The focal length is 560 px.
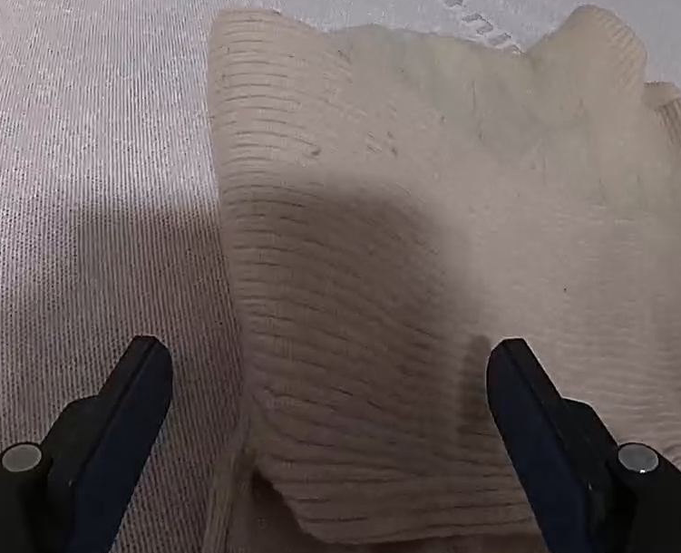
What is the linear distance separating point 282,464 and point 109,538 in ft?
0.131

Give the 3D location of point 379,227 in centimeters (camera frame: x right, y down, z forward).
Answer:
(0.9, -1.2, 13.4)

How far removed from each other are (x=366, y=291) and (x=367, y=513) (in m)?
0.049

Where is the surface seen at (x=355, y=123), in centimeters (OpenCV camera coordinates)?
(0.4, -4.0, 14.3)

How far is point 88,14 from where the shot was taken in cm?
18.5

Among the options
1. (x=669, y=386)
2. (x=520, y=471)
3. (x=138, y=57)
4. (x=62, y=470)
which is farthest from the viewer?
(x=138, y=57)

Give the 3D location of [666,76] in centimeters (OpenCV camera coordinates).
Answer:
(21.7, -12.4, 30.5)

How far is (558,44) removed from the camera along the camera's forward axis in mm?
228

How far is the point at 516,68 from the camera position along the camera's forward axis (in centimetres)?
21.8

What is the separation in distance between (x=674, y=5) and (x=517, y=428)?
524mm

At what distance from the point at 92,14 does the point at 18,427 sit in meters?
0.160

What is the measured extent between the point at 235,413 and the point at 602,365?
10.5 cm

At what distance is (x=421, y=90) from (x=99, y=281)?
0.122m

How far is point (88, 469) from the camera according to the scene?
0.071 m

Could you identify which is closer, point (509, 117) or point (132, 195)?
point (132, 195)

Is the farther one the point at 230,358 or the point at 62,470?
the point at 230,358

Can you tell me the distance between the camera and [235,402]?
12.5 cm

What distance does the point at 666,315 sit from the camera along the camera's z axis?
0.559 feet

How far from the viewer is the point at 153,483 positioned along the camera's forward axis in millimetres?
109

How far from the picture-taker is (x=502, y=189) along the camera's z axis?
0.576 feet

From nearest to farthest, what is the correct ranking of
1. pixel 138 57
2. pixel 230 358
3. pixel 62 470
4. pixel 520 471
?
1. pixel 62 470
2. pixel 520 471
3. pixel 230 358
4. pixel 138 57

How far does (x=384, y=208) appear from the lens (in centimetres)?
13.7

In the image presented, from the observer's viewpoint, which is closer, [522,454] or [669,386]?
[522,454]
